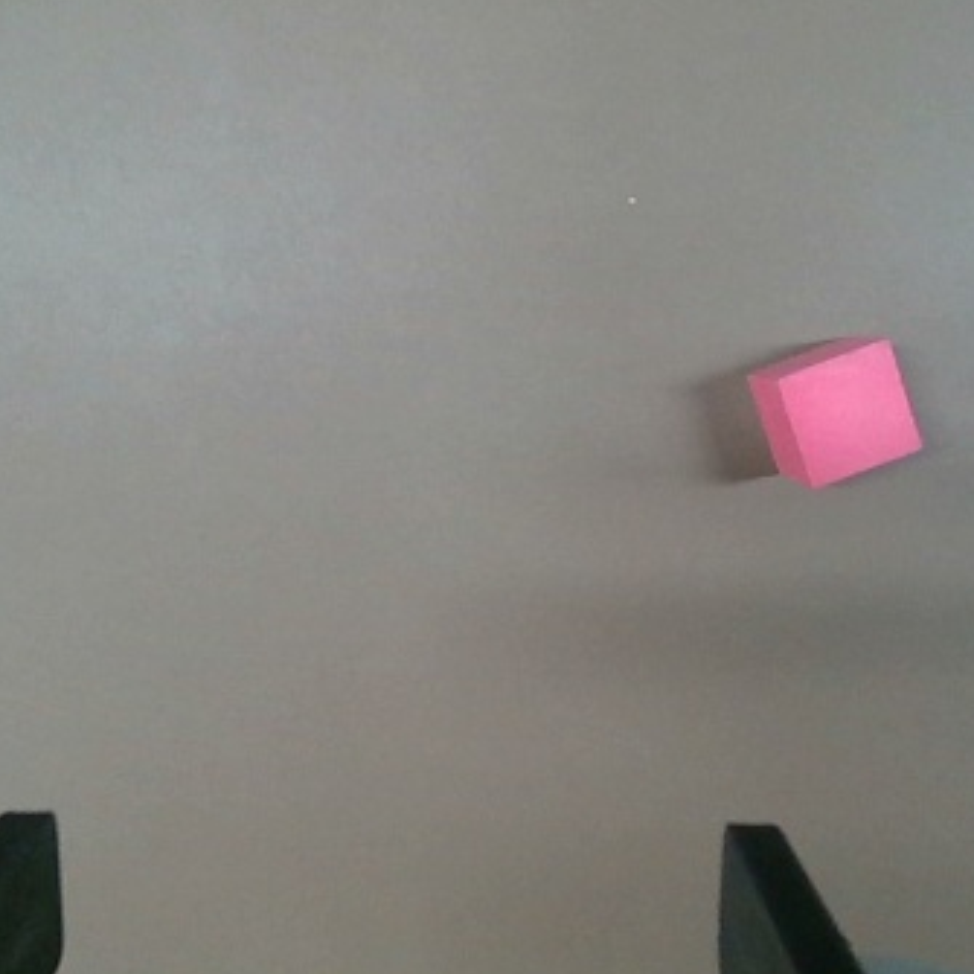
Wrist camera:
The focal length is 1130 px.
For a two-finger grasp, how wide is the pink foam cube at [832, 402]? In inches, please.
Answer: I'd estimate 2.7 inches.
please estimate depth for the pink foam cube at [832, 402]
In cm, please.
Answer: Close to 56.4 centimeters.
